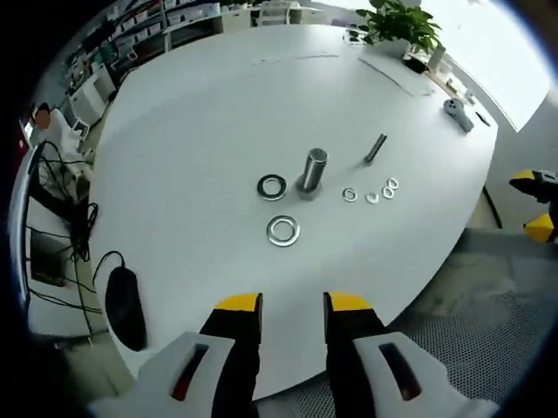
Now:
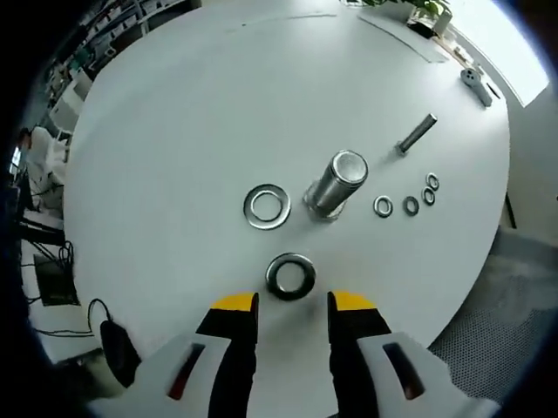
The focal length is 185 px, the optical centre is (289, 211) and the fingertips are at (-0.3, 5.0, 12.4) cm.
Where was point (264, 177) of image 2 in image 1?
[272, 170]
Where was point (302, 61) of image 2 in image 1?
[305, 94]
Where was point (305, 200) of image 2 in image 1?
[297, 184]
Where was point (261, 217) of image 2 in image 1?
[267, 193]
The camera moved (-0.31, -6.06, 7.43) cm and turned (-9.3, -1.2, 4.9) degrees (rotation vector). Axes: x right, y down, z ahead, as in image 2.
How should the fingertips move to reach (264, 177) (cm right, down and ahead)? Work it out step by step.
Same point in image 1: (272, 170)
Lens distortion: small
Corrected for the turn = (272, 170) rotated by (9.3, 1.2, -4.9) degrees = (270, 139)
Shift in y = 139 − 177 = -38 px
Pixels from centre = 139 − 211 = -72 px
Depth = (focal length × move down − pixels from centre × move ahead) ÷ shift = (185 × (-6.06) − (-72) × 7.43) ÷ (-38) = (-1121.1 − (-534.96)) ÷ (-38) = -586.14 ÷ (-38) = 15.4 cm
Right of the camera = (x − centre x) × depth ÷ focal length = (264 − 289) × 15.4 ÷ 185 = -2.1 cm
Down from the camera = (y − centre y) × depth ÷ focal length = (177 − 211) × 15.4 ÷ 185 = -2.8 cm
From the fingertips = (right, down, depth) − fingertips = (-2.1, -2.8, 15.4) − (-0.3, 5.0, 12.4) = (-1.8, -7.8, 3.0) cm
Is that point where the fingertips would close? no
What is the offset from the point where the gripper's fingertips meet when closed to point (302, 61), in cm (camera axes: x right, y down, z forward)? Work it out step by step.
Same point in image 1: (305, 94)
Lens distortion: too large to triangulate
Estimated depth ≈ 18.9 cm
Right of the camera ≈ 1.7 cm
Down from the camera ≈ -20.3 cm
From the fingertips = (right, down, depth) − fingertips = (1.7, -20.3, 18.9) − (-0.3, 5.0, 12.4) = (2.0, -25.3, 6.5) cm
Is that point where the fingertips would close? no
